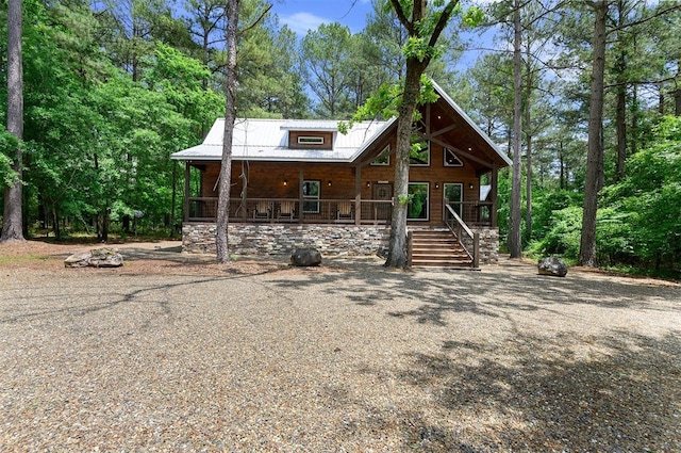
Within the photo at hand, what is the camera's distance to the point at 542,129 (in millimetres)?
21172

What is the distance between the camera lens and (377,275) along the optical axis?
326 inches

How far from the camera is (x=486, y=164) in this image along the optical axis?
42.3 ft

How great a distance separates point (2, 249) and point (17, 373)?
400 inches

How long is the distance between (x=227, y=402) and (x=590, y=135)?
13158 mm

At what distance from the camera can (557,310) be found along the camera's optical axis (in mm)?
5266

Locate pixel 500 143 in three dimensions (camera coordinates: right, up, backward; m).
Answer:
(12.94, 6.71, -26.83)

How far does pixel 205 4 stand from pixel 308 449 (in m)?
25.5

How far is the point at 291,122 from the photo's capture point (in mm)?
16188

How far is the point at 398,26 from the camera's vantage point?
21281 mm

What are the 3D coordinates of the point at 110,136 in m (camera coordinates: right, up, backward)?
(-10.05, 3.90, -14.48)

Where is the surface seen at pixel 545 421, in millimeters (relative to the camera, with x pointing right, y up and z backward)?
(1430, -1360, -2318)

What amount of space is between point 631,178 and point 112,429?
1622 cm

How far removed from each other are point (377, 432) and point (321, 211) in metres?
13.0

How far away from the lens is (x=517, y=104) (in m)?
14.4

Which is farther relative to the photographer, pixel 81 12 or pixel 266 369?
pixel 81 12

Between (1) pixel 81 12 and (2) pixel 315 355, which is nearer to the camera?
(2) pixel 315 355

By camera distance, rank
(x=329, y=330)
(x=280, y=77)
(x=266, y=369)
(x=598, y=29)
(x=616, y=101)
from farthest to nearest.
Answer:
1. (x=280, y=77)
2. (x=616, y=101)
3. (x=598, y=29)
4. (x=329, y=330)
5. (x=266, y=369)

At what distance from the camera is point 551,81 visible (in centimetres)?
1748

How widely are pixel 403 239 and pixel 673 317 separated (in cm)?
579

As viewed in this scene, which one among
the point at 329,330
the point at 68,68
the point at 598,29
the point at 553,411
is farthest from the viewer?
the point at 68,68

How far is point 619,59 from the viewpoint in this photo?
620 inches

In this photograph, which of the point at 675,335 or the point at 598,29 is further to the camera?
the point at 598,29
